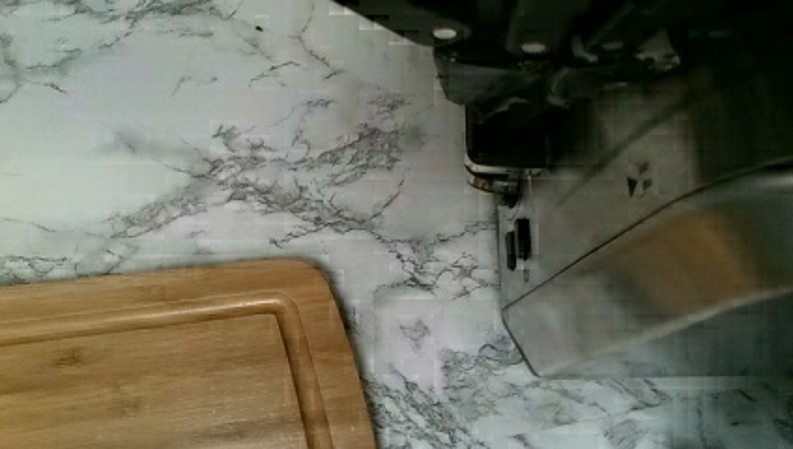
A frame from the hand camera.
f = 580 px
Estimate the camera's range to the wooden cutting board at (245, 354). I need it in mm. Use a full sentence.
The camera's distance to the wooden cutting board at (245, 354) comes out to 236 mm.
